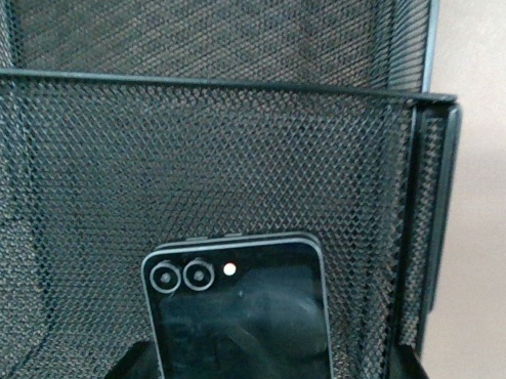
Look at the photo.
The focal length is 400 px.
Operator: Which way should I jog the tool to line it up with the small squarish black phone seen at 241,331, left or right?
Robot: left
